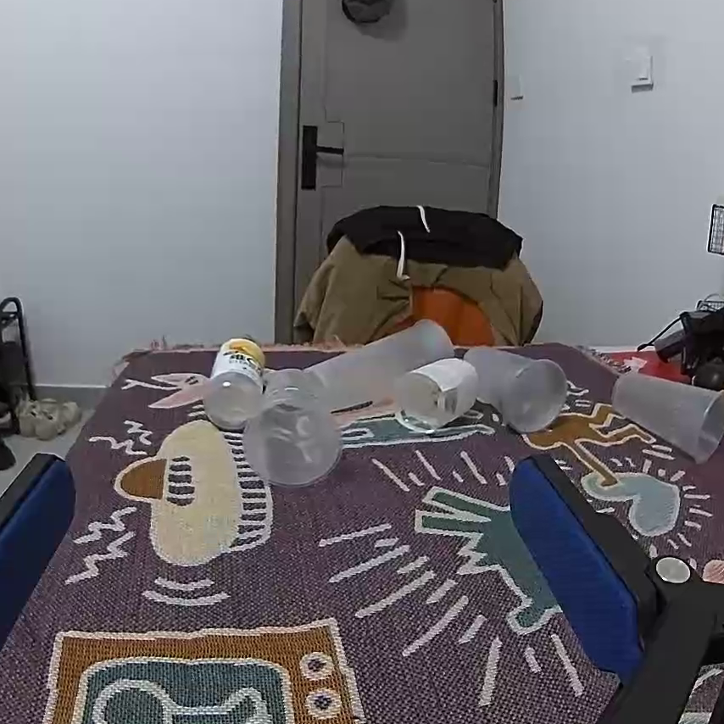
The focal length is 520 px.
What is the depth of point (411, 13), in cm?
173.7
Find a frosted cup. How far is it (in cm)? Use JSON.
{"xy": [682, 414], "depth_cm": 45.3}
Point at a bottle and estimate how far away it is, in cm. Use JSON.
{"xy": [292, 441], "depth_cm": 45.3}
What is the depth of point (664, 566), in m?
0.063
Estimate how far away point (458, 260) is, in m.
1.287
